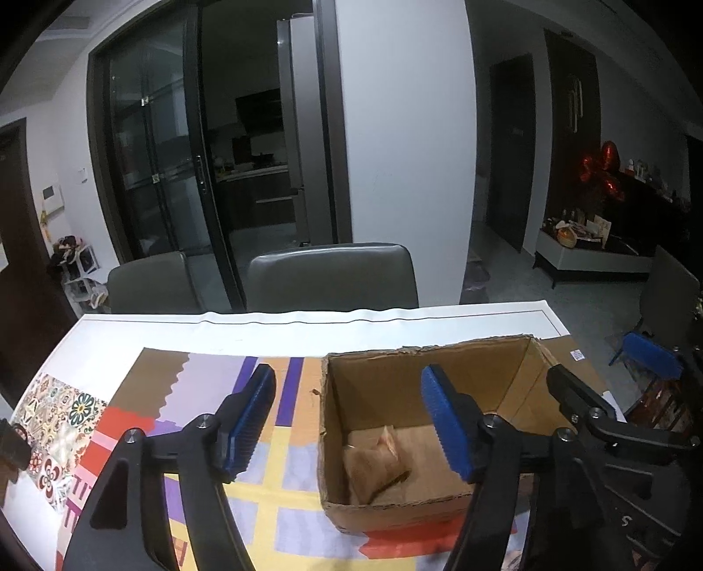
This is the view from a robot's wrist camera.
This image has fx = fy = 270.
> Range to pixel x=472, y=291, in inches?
62.0 inches.
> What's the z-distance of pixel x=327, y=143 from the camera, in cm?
108.3 centimeters.
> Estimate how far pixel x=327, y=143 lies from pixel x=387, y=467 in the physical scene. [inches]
48.1 inches.
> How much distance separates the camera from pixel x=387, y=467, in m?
0.262 meters.
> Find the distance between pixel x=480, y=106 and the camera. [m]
2.395 meters.
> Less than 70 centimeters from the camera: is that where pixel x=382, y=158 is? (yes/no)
No.
